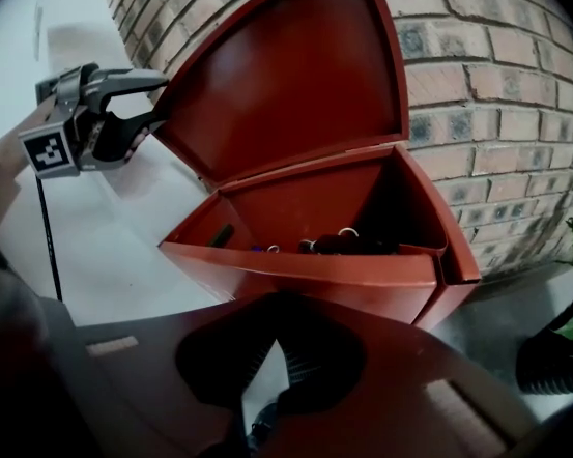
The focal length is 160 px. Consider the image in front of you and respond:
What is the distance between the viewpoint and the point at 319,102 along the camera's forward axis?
15.4 centimetres

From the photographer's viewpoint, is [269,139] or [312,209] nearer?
[269,139]

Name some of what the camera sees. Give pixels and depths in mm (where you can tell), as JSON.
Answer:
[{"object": "thin cable", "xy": [48, 234]}, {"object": "red fire extinguisher box", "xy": [310, 272], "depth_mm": 81}]

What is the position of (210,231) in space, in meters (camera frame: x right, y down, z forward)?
(-0.157, 0.007, 0.303)

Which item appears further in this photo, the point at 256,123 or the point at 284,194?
the point at 284,194

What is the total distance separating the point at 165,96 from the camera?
13.0 centimetres

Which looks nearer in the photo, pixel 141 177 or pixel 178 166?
pixel 141 177

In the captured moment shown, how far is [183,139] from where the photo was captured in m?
0.21

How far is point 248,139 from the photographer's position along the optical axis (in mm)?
214

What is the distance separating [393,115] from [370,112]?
2.8 cm

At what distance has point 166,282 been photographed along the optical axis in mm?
321

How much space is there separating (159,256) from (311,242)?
35.3 cm

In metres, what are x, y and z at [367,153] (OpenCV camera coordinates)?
(0.102, -0.091, 0.169)

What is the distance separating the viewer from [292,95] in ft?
0.50

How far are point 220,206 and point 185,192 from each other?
108 mm

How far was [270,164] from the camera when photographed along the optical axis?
0.809ft

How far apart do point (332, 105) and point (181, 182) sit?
352mm

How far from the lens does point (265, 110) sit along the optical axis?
0.17 meters
